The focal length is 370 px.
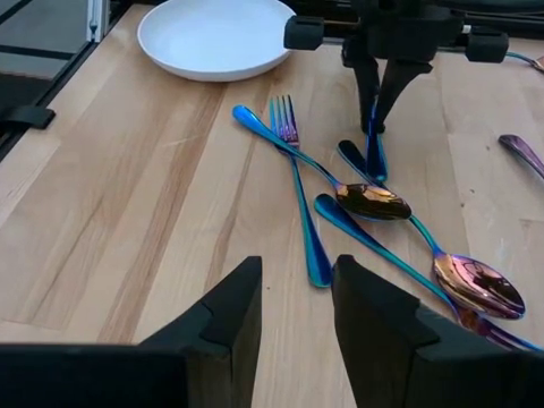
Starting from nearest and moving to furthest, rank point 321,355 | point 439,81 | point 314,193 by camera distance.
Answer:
point 321,355, point 314,193, point 439,81

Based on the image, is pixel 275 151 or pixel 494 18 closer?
pixel 275 151

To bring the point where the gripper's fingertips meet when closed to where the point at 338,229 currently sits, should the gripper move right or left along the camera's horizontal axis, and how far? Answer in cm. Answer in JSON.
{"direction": "right", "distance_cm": 4.6}

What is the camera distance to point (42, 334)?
0.244 m

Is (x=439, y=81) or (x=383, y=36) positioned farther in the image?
(x=439, y=81)

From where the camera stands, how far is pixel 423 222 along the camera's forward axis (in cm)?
30.5

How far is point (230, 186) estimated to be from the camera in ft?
1.070

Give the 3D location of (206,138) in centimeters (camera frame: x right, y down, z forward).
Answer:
(-6.4, -6.4, 36.2)

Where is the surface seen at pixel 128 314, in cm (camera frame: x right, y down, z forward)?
(-10.0, 7.7, 25.4)

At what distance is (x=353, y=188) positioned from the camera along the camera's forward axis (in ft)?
1.000

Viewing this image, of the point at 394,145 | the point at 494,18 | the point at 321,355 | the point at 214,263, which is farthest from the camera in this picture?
the point at 494,18

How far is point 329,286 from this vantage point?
269mm

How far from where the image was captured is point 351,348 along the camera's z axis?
3.43 inches

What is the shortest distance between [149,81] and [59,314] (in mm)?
276

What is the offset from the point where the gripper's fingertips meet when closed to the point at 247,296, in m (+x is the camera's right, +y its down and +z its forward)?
(-0.013, 0.000, -0.032)

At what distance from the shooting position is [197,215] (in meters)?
0.306

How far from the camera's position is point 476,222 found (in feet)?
1.005

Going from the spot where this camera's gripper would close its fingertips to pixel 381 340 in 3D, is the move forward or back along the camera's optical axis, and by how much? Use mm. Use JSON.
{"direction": "back", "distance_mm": 38}

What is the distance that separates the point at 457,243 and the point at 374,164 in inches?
3.82

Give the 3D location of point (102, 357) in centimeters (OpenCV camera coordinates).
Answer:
(-1.6, 1.5, 3.4)

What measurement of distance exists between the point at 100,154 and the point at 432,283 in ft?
1.017

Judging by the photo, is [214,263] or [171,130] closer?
[214,263]

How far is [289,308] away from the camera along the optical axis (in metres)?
0.259

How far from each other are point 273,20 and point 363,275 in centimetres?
45.6

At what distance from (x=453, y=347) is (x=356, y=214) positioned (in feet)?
0.823

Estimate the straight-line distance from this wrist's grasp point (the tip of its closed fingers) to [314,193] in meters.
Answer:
0.218

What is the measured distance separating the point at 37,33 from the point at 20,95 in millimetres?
644
